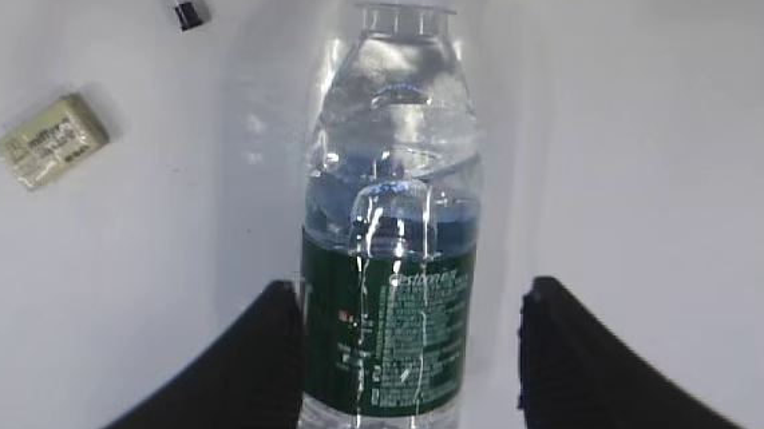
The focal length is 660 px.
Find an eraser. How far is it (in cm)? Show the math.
Location: (51, 140)
Edges: (33, 114), (70, 167)
Apparent span = √((70 − 33)² + (167 − 114)²) = 65 px
Actual span ≈ 2.2 cm
Distance = focal length × actual span / apparent span = 660 × 2.2 / 65 = 22.3 cm
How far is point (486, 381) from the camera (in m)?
0.279
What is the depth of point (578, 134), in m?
0.256
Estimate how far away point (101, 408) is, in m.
0.276
